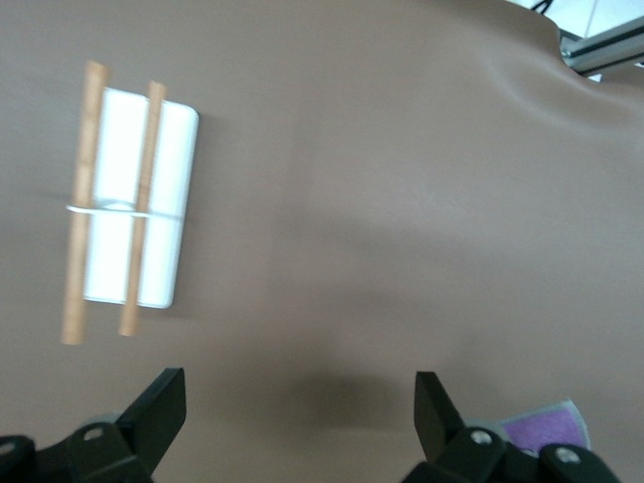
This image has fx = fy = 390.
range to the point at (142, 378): 49 cm
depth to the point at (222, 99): 46 cm
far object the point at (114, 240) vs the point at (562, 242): the point at (562, 242)
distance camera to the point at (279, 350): 52 cm
